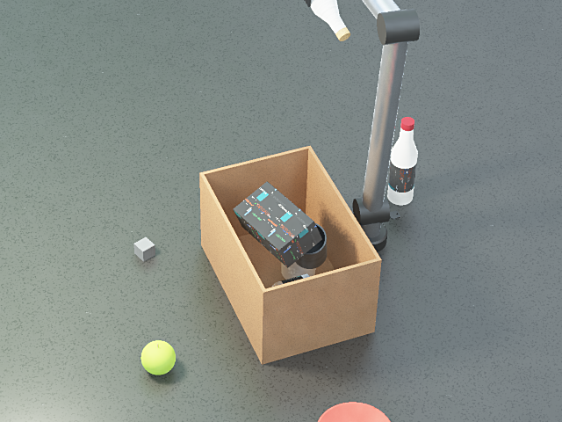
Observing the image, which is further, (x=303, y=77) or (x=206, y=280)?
(x=303, y=77)

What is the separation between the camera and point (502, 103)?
12.351 ft

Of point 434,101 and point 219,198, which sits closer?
point 219,198

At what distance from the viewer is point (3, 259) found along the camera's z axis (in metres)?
3.32

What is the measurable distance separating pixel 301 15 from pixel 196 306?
1.10 meters

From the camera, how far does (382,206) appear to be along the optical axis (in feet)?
10.81

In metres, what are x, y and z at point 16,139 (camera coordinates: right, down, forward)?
(-0.646, -0.175, 3.622)

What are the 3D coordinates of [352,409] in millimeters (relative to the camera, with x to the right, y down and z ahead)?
(145, 402, 3015)

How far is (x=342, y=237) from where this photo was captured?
3219 millimetres

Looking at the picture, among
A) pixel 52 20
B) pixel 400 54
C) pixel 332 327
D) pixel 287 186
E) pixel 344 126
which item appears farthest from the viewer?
pixel 52 20

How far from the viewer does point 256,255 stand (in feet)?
10.98

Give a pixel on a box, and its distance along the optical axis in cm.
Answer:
[277,224], 310.8 cm

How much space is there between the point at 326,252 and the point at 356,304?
0.16 m

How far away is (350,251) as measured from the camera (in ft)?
10.45

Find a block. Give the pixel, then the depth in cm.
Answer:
(144,249), 331.0 cm

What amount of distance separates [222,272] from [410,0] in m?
1.20

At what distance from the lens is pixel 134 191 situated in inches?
137.68

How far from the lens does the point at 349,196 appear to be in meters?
3.50

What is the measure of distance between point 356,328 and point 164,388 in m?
0.43
